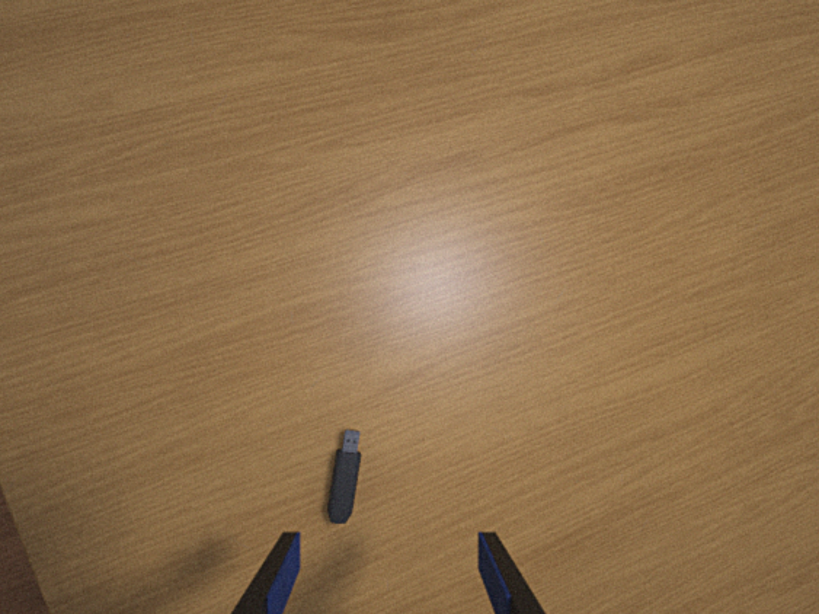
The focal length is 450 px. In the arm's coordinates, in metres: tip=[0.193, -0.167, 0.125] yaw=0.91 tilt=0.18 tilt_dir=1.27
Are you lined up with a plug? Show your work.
Plug: pixel (345, 479)
Going straight down, the gripper lands at: (359, 477)
Offset right in the image ≈ -0.009 m
Offset up in the image ≈ 0.002 m
Image right, in the arm's axes = (cos(yaw), sin(yaw)) = (cos(0.91), sin(0.91)) = (0.614, 0.790)
Image up, in the arm's axes = (-sin(yaw), cos(yaw)) = (-0.790, 0.614)
Move = offset right · image right + offset up · image up = -0.009 · (0.614, 0.790) + 0.002 · (-0.790, 0.614) = (-0.007, -0.006) m
Target = tip + move = (0.193, -0.167) + (-0.007, -0.006) = (0.186, -0.173) m
Length of the move = √((-0.007)² + (-0.006)²) = 0.009 m
Lined up (within 0.02 m)? 0.009 < 0.02, so yes
